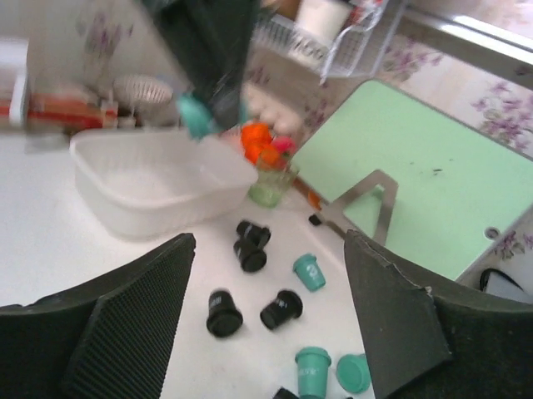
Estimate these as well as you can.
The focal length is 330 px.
the storage basket at (157,186) how wide
(Unit: cm)
23.7 centimeters
